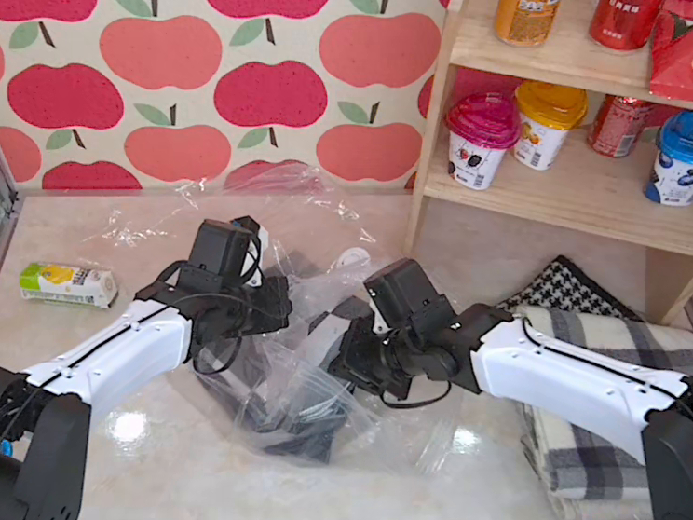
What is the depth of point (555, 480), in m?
0.801
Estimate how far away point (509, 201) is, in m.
0.935
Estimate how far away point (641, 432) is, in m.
0.483
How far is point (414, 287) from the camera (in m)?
0.718
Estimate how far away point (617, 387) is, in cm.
53.2
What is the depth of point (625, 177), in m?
0.964
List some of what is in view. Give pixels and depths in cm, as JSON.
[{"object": "red can lower shelf", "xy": [616, 126], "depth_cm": 93.0}, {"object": "wooden two-tier shelf", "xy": [657, 146], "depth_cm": 86.5}, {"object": "yellow lid cup", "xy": [547, 112], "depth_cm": 89.5}, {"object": "pink lid cup", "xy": [480, 126], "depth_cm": 86.8}]
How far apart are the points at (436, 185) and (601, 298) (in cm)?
32.5
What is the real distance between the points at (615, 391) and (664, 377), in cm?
3.6
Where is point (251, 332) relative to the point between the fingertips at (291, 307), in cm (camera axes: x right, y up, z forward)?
-4.9, -2.5, -8.7
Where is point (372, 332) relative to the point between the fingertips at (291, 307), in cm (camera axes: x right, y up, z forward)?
9.8, -2.3, -10.6
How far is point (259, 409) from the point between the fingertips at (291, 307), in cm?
15.2
